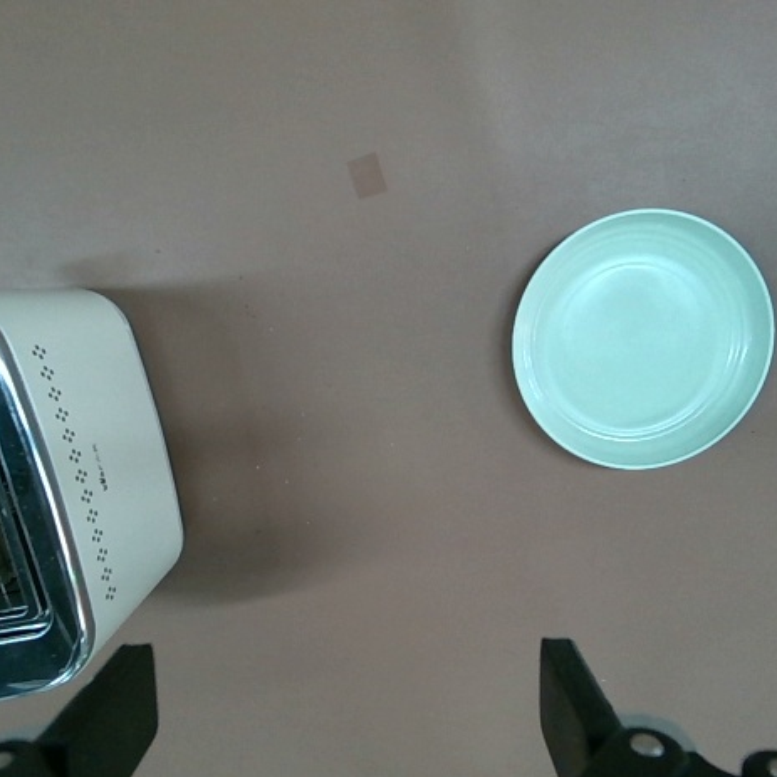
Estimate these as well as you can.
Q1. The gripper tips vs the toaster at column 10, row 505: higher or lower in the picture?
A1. lower

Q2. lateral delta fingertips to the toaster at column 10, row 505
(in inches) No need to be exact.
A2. left 8 in

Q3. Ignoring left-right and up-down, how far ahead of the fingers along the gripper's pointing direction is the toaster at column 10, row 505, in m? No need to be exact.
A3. 0.20 m

